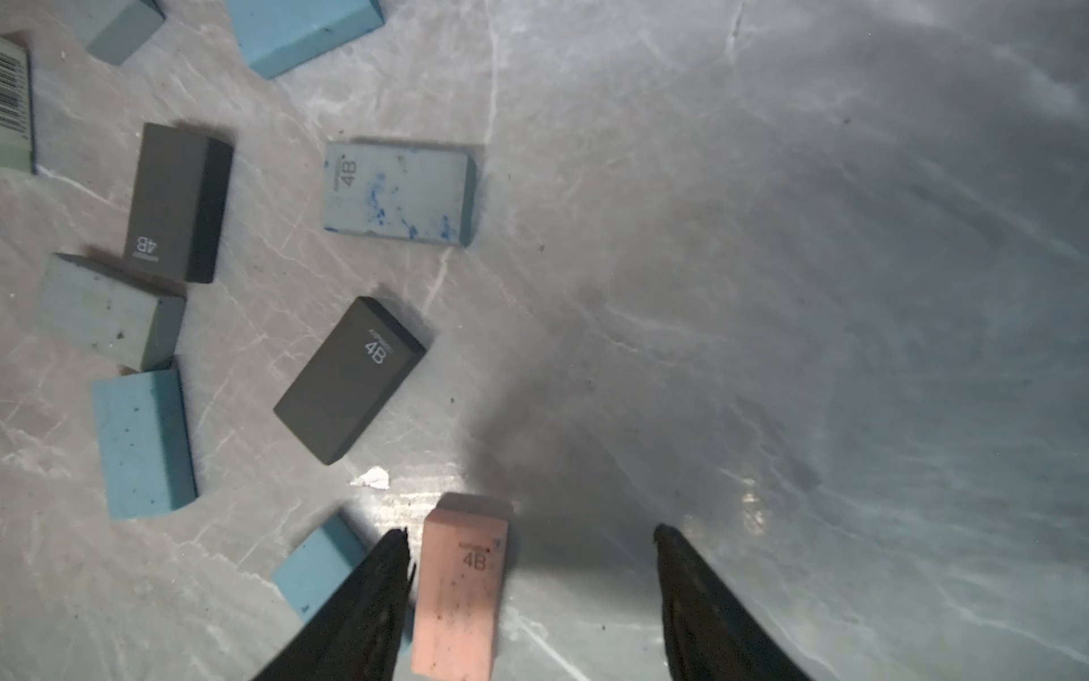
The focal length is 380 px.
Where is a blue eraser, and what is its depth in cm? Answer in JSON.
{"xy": [138, 403], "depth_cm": 12.6}
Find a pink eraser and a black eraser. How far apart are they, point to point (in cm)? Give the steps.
Pink eraser: at (463, 551), depth ≈ 11.4 cm
Black eraser: at (368, 353), depth ≈ 11.5 cm
Difference in the image plane ≈ 6.2 cm
Depth difference = 11.5 - 11.4 = 0.1 cm
Total distance = √(difference in the image plane² + depth difference²) = √(6.2² + 0.1²) = 6.2 cm
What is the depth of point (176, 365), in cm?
13.5
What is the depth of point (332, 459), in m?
0.119
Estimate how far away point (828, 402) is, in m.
0.109
